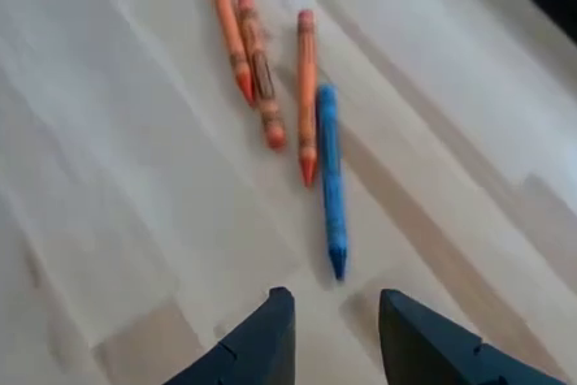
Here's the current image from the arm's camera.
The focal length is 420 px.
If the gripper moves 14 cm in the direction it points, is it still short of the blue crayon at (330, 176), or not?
no
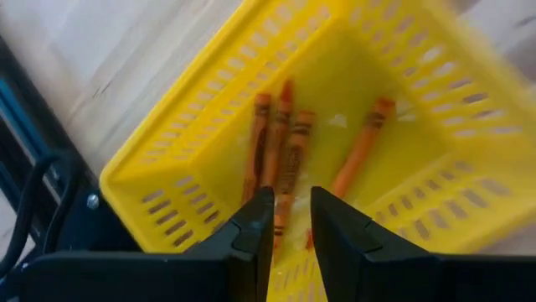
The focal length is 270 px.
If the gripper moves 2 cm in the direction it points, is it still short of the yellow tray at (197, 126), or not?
yes
